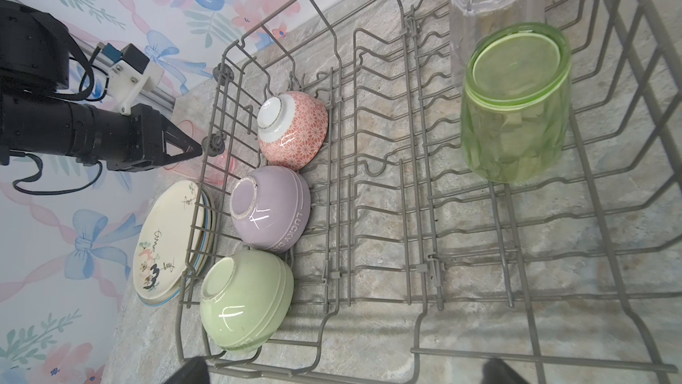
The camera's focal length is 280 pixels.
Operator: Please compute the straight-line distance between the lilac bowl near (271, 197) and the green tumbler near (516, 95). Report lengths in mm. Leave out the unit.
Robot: 259
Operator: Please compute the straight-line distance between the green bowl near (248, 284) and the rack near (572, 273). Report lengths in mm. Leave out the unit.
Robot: 294
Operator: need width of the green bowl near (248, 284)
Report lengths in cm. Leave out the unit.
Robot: 9.8
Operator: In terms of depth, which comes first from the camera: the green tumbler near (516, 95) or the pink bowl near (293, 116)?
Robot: green tumbler
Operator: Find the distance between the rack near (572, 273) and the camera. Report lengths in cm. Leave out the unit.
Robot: 22.0
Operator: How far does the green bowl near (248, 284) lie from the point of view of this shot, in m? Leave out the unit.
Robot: 0.302
